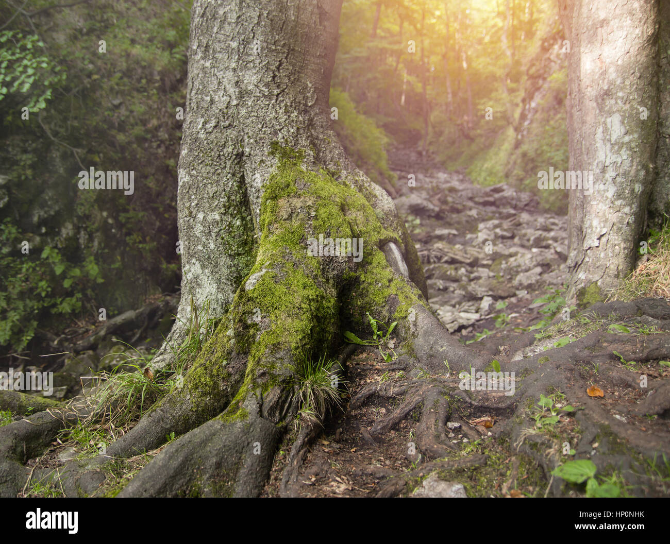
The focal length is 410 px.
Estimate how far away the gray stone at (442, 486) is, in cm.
230.7
